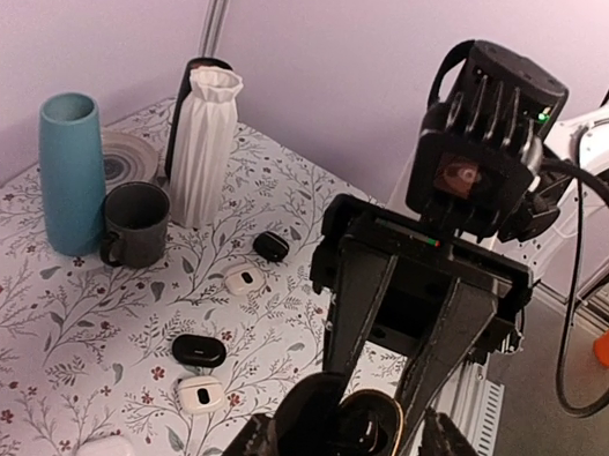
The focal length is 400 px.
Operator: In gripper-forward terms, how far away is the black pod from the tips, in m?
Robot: roughly 0.266 m
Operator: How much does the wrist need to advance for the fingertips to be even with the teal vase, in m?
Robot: roughly 0.301 m
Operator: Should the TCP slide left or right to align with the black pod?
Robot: left
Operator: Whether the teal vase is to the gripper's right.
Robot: no
